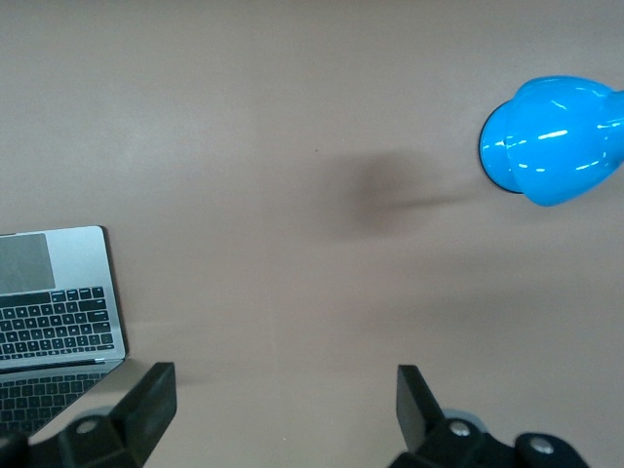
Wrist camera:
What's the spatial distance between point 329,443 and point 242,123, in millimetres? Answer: 527 millimeters
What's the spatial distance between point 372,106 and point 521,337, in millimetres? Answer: 431 millimeters
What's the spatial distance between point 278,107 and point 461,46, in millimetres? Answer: 276 millimeters
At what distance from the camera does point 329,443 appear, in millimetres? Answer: 620 millimeters
